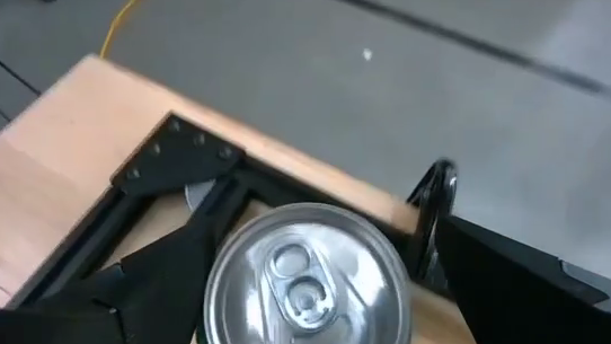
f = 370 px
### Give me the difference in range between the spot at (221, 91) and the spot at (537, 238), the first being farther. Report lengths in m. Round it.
0.2m

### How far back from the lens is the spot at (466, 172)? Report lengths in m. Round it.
1.2m

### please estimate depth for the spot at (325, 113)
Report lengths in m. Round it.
1.3m

